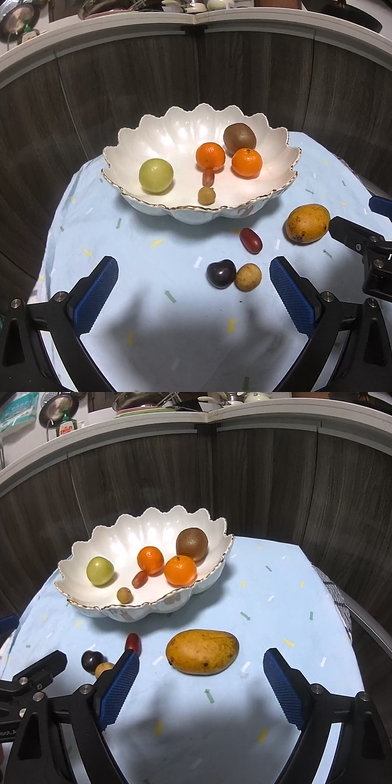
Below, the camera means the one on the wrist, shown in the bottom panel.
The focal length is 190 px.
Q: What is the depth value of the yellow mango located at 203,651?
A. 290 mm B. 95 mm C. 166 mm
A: C. 166 mm
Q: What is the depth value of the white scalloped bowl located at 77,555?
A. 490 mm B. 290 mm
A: B. 290 mm
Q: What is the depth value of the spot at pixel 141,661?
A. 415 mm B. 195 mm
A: B. 195 mm
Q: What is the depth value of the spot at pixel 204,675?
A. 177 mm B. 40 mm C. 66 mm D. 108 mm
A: A. 177 mm
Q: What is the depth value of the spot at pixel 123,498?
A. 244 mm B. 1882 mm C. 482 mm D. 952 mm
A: C. 482 mm
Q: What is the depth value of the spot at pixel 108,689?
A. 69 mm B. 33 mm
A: A. 69 mm
